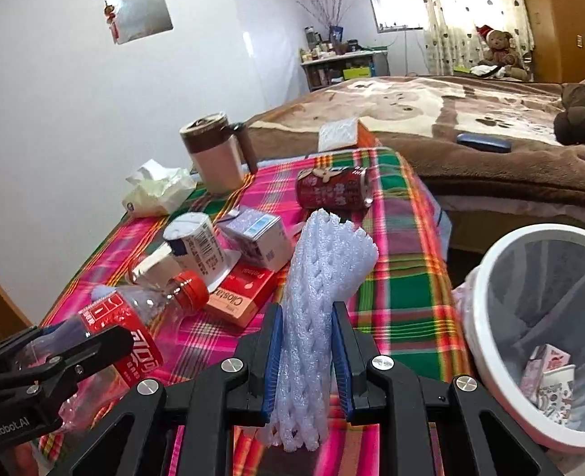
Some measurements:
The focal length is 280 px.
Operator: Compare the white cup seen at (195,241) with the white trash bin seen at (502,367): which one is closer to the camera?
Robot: It's the white trash bin.
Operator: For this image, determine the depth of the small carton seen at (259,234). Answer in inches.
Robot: It's about 9.8 inches away.
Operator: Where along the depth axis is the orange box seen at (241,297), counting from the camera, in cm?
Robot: 24.1 centimeters, roughly.
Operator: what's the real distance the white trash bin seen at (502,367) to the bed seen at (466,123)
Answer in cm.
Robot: Close to 80.0 centimeters.
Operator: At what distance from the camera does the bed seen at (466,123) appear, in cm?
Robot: It's 67.8 centimeters away.
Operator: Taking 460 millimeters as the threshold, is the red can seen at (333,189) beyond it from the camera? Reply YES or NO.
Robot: NO
